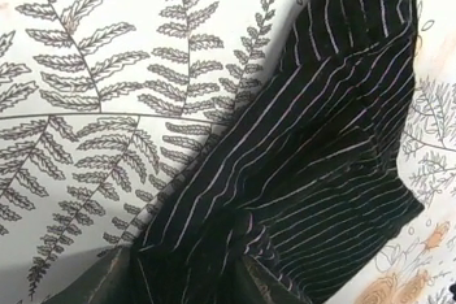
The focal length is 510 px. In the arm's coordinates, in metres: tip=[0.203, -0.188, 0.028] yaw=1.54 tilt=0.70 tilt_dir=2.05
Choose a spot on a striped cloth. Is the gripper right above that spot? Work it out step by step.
Striped cloth: at (300, 191)
Spot straight below the gripper: (180, 263)
Offset right in the picture ≈ 0.041 m
Offset up in the picture ≈ 0.014 m
Picture right, in the arm's axes = (cos(yaw), sin(yaw)) = (cos(1.54), sin(1.54)) = (0.031, 1.000)
Picture up, in the arm's axes = (-sin(yaw), cos(yaw)) = (-1.000, 0.031)
Move = offset right × picture right + offset up × picture up = 0.041 × (0.031, 1.000) + 0.014 × (-1.000, 0.031) = (-0.013, 0.041) m
Goal = tip + move = (0.203, -0.188) + (-0.013, 0.041) = (0.190, -0.147) m
Distance to move = √((-0.013)² + 0.041²) = 0.043 m
Lined up (within 0.02 m)? 0.043 ≥ 0.02, so no
